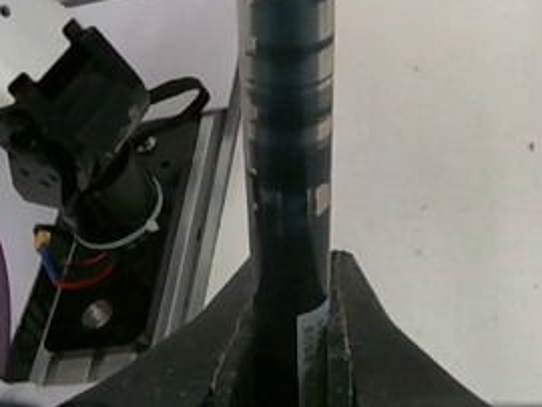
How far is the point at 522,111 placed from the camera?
514 mm

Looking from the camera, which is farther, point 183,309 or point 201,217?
point 201,217

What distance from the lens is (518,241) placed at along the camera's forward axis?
448 mm

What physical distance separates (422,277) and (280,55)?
1.281 feet

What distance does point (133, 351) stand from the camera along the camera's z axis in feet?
1.59

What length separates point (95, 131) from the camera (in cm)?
45.2

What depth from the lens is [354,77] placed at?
0.59 meters

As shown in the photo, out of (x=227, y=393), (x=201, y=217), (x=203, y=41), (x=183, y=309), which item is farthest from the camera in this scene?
(x=203, y=41)

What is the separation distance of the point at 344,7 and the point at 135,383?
1.984 ft

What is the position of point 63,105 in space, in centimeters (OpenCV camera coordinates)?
(-11.3, -5.4, 43.8)

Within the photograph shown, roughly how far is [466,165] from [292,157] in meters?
0.43

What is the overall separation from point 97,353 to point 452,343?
216 millimetres

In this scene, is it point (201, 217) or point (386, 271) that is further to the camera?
point (201, 217)

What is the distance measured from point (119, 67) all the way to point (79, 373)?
18.6cm

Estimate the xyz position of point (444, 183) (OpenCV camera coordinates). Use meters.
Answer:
(0.111, -0.013, 0.494)

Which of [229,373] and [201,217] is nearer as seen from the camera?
[229,373]

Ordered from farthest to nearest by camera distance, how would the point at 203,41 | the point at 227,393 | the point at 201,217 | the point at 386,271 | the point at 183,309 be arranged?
the point at 203,41 → the point at 201,217 → the point at 183,309 → the point at 386,271 → the point at 227,393

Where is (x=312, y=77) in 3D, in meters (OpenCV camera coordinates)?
(0.004, -0.013, 0.079)

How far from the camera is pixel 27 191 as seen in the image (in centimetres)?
48.7

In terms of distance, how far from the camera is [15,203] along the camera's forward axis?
0.62m

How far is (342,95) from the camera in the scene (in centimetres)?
58.2

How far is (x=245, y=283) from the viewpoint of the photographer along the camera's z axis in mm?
122

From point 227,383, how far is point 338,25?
1.913 feet
